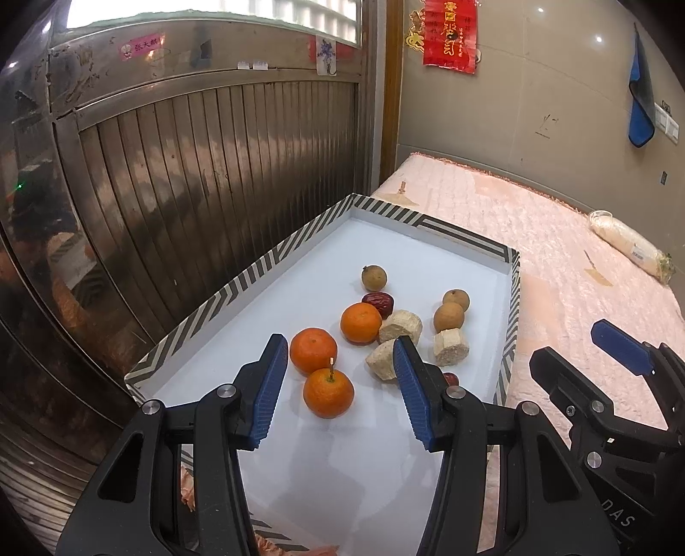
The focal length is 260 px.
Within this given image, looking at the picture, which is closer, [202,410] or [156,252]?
[202,410]

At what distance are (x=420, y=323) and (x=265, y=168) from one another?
1.054ft

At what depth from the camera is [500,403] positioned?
0.132 meters

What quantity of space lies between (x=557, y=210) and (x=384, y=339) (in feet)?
1.972

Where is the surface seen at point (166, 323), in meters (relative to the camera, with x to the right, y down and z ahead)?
(-0.215, 0.055, 0.274)

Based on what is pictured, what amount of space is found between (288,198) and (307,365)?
35.3 centimetres

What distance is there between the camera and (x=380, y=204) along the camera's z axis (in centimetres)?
32.0

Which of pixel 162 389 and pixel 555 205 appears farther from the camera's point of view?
pixel 555 205

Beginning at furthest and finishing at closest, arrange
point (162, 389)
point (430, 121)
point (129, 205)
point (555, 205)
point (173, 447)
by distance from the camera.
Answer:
1. point (430, 121)
2. point (555, 205)
3. point (129, 205)
4. point (162, 389)
5. point (173, 447)

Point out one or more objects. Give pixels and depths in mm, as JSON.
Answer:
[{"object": "short stem", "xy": [331, 376], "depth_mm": 154}, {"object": "metal door", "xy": [192, 179], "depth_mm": 256}]

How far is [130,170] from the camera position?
178mm

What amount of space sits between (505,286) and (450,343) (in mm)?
140

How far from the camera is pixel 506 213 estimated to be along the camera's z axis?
0.408m

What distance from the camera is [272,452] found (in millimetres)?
141

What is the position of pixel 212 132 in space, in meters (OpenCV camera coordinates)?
(-0.151, -0.176, 0.253)

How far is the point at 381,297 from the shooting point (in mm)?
221

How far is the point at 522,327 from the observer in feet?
0.714

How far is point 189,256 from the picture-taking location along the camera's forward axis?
28.9cm
